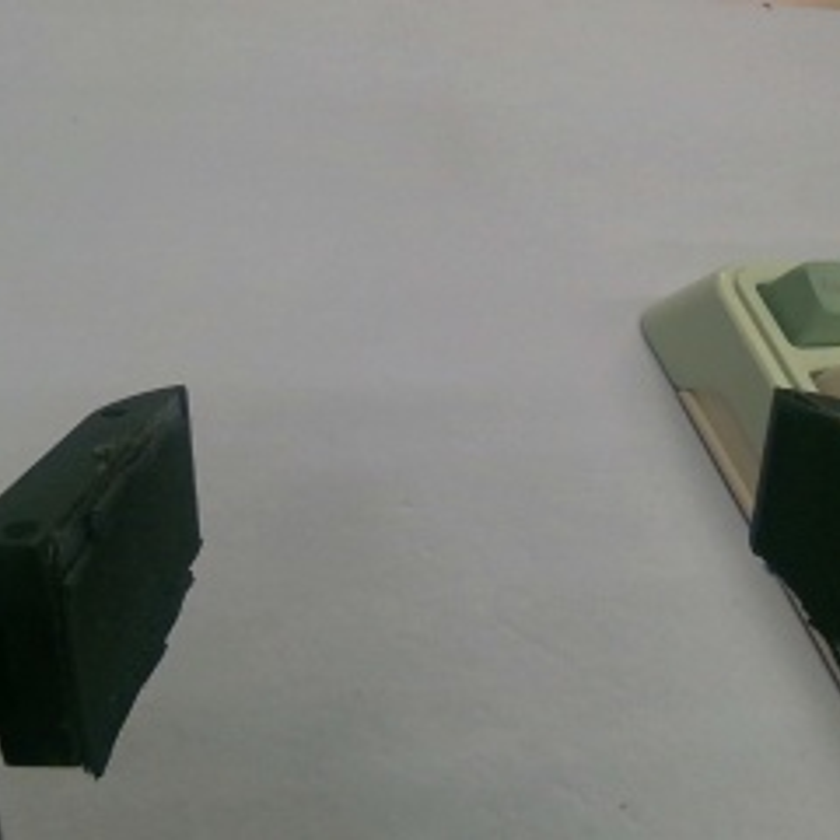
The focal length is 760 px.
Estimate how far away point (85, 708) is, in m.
0.067
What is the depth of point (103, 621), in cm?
7.1
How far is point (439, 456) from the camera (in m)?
0.169
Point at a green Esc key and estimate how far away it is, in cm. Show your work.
Location: (813, 295)
Edge pixels: (813, 264), (813, 344)
Size in the image = 344 − 264 = 80 px
Actual size ≈ 1.8 cm
Depth = focal length × actual size / size in the image = 760 × 1.8 / 80 = 17.1 cm
